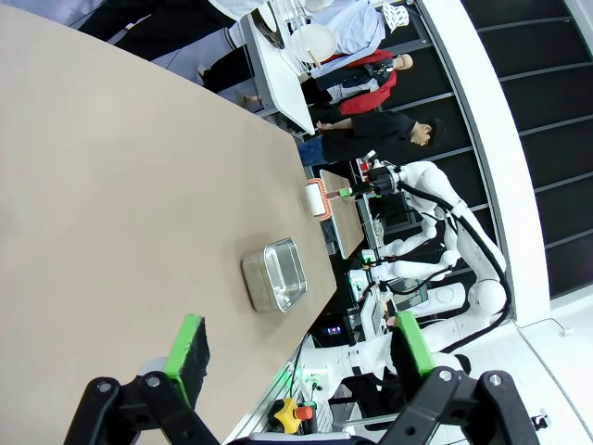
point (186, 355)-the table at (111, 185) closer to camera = point (186, 355)
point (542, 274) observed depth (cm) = 348.6
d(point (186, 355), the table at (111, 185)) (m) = 0.312
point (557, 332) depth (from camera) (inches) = 121.1
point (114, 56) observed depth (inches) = 15.6
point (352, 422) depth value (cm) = 122.8
